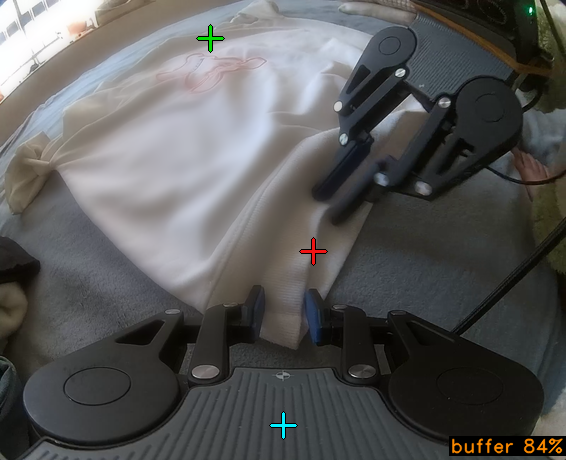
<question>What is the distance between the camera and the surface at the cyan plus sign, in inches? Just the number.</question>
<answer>1.7</answer>
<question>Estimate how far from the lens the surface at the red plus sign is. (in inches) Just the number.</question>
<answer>6.9</answer>
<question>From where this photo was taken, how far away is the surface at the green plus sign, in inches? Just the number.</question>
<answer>17.2</answer>
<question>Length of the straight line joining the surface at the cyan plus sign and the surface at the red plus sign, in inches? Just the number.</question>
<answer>5.4</answer>
